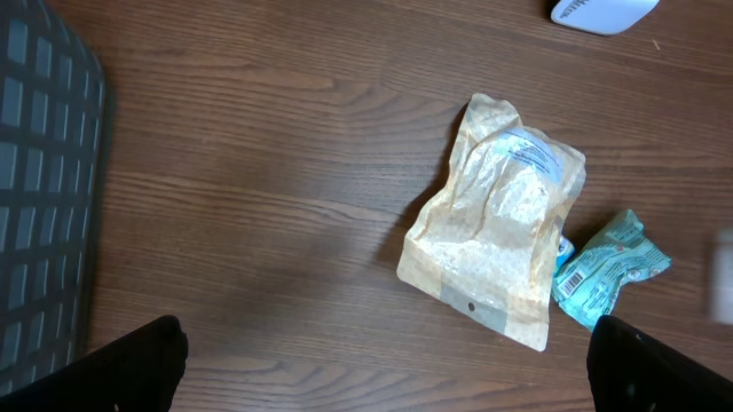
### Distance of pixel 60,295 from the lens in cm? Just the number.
28.8

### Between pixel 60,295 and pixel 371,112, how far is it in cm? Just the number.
30.9

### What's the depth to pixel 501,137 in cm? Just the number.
36.0

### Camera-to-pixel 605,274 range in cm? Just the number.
38.0

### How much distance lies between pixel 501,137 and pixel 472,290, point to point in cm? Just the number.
14.9

